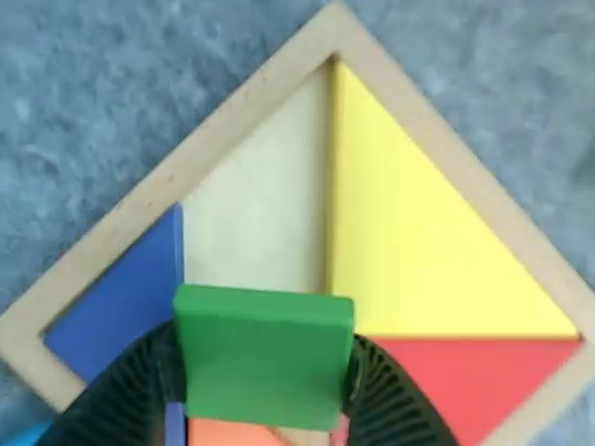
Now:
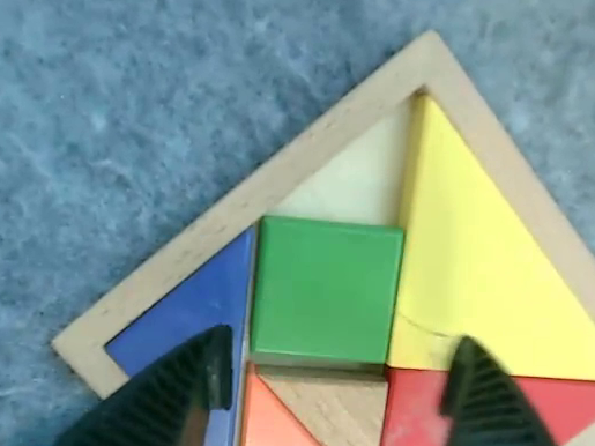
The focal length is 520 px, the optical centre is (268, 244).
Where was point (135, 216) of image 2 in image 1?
[66, 202]
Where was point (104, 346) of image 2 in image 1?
[39, 336]
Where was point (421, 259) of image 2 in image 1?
[352, 221]
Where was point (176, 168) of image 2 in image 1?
[103, 150]
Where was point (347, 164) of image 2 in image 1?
[272, 135]
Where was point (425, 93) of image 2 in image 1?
[338, 59]
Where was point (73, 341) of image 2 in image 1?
[7, 334]
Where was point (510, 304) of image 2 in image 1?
[446, 261]
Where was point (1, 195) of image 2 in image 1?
out of view
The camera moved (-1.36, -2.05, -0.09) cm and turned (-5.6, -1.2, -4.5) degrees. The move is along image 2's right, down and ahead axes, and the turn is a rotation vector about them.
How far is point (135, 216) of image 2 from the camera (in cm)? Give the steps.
Same point in image 1: (66, 202)
Lens distortion: small
Corrected for the turn = (66, 202) rotated by (5.6, 1.2, 4.5) degrees = (82, 135)
Disparity in y = 135 - 216 = -81 px
Pixels from centre = 135 - 244 = -109 px
Depth = (focal length × move down - pixels from centre × move ahead) / disparity = (520 × (-2.05) - (-109) × (-0.09)) / (-81) = (-1066 - 9.81) / (-81) = -1075.81 / (-81) = 13.3 cm
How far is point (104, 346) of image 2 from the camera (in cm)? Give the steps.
Same point in image 1: (39, 336)
Lens distortion: small
Corrected for the turn = (39, 336) rotated by (5.6, 1.2, 4.5) degrees = (50, 266)
Disparity in y = 266 - 346 = -80 px
Pixels from centre = 266 - 244 = 22 px
Depth = (focal length × move down - pixels from centre × move ahead) / disparity = (520 × (-2.05) - 22 × (-0.09)) / (-80) = (-1066 - (-1.98)) / (-80) = -1064.02 / (-80) = 13.3 cm
